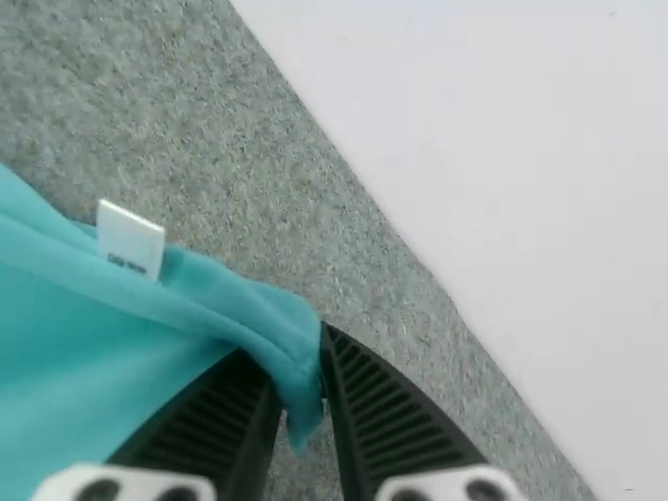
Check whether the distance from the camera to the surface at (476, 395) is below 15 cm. no
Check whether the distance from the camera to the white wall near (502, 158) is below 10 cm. no
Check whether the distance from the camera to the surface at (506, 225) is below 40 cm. yes
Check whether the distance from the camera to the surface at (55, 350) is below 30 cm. yes
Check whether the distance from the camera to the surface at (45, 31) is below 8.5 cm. no
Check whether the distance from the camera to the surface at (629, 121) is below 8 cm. no
